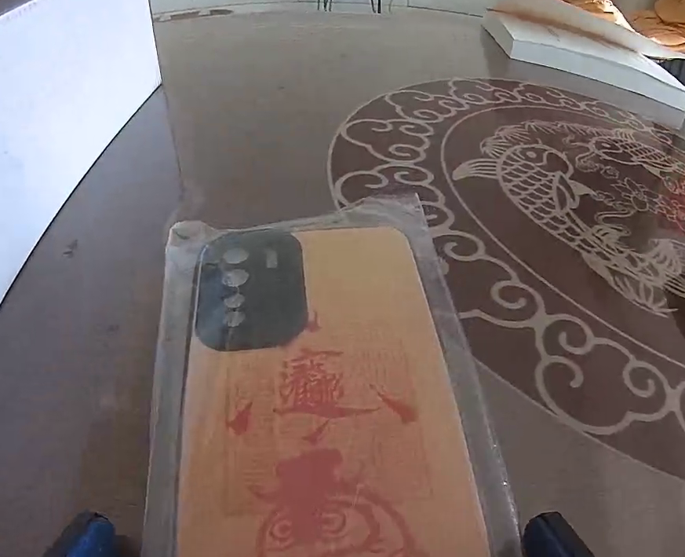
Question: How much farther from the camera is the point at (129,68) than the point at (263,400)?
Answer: Approx. 15.1 cm.

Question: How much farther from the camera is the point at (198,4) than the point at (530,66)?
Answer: Approx. 207.4 cm.

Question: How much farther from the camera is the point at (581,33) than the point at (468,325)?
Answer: Approx. 27.9 cm.

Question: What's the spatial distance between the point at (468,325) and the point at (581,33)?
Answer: Approx. 46.0 cm.

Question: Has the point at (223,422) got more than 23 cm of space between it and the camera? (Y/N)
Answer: N.

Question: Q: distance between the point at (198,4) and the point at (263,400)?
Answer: Approx. 300.8 cm.

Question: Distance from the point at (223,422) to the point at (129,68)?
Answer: Approx. 24.8 cm.

